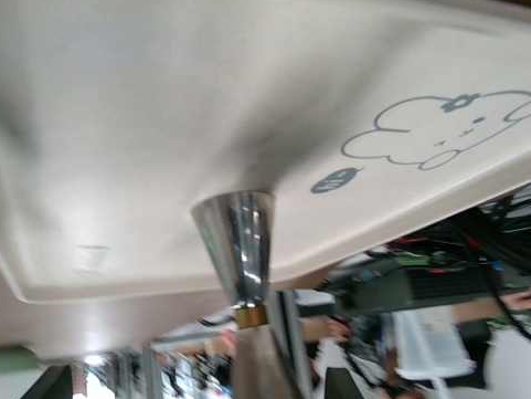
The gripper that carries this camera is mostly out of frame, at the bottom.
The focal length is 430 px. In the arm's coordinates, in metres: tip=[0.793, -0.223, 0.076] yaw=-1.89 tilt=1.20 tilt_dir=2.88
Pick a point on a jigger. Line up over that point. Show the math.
Jigger: at (250, 337)
Going straight down, the gripper lands at: (172, 203)
Gap right in the image ≈ 0.024 m
Gap up in the image ≈ -0.012 m
Image right, in the arm's axes = (cos(yaw), sin(yaw)) = (cos(-1.89), sin(-1.89)) = (-0.314, -0.949)
Image up, in the arm's axes = (-sin(yaw), cos(yaw)) = (0.949, -0.314)
Move = gap right × image right + gap up × image up = 0.024 × (-0.314, -0.949) + (-0.012) × (0.949, -0.314) = (-0.019, -0.019) m
Target = tip + move = (0.793, -0.223) + (-0.019, -0.019) = (0.774, -0.242) m
Length of the move = √((-0.019)² + (-0.019)²) = 0.027 m
Lined up already (within 0.02 m)? 0.027 ≥ 0.02, so no
